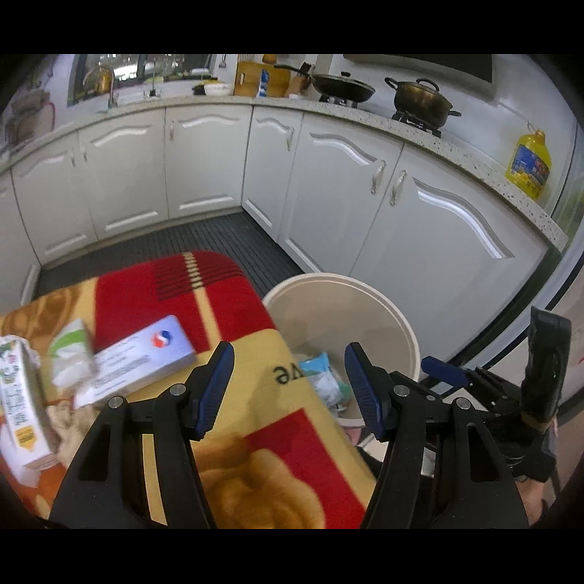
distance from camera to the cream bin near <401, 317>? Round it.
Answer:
14 in
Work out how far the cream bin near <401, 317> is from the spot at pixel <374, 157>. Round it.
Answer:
18 in
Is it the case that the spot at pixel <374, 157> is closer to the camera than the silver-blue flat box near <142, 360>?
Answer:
no
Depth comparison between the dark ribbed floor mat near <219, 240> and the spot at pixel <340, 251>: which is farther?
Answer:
the dark ribbed floor mat near <219, 240>
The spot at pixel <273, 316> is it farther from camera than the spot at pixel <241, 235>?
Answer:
no
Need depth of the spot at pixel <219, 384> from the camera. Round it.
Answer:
4 in
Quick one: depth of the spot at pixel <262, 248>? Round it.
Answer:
45 in
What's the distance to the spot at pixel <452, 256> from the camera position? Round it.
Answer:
17 in
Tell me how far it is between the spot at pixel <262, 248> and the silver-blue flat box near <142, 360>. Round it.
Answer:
41 in
